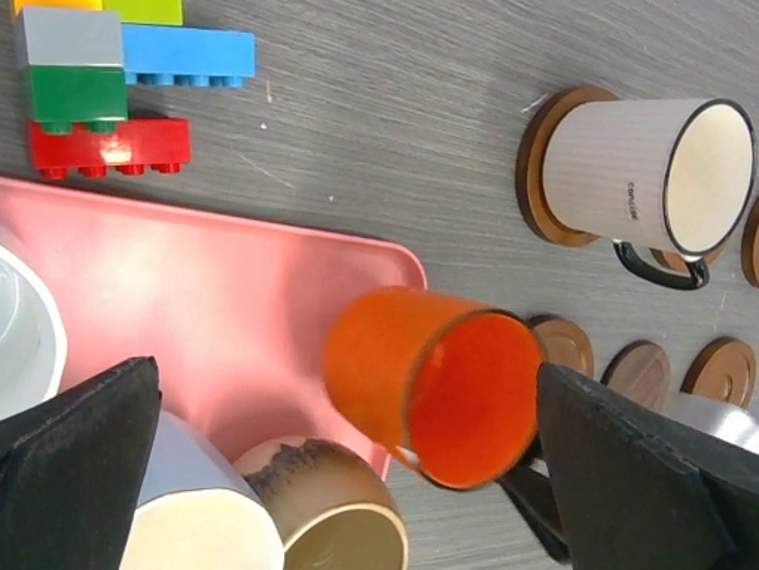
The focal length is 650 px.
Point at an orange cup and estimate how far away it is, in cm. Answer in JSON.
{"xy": [441, 384], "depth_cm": 36.5}
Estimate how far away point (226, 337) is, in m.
0.348
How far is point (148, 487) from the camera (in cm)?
23.3
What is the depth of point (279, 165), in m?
0.342
